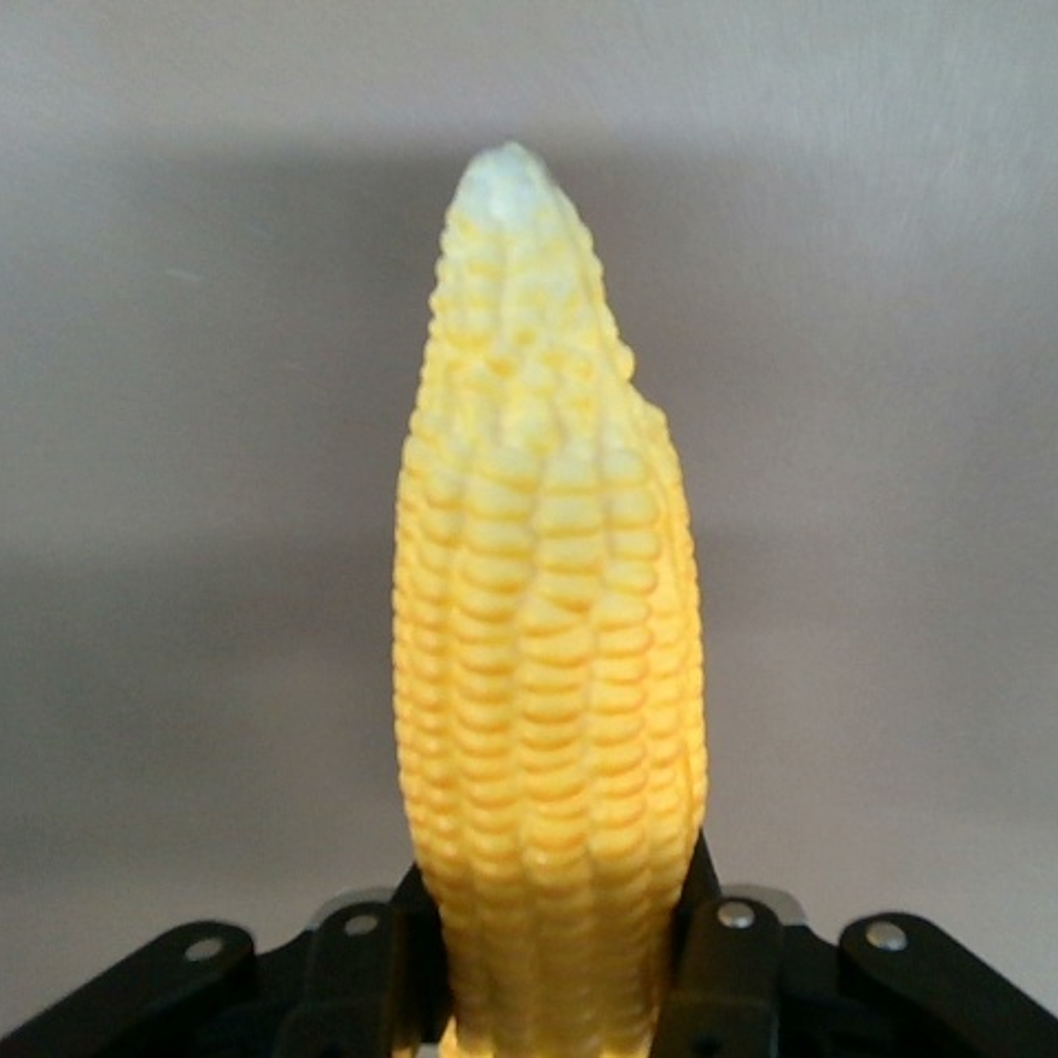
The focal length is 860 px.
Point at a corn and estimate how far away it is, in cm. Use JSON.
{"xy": [547, 629], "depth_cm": 10.2}
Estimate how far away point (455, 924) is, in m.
0.119
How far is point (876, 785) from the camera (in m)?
0.275
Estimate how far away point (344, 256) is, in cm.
21.4
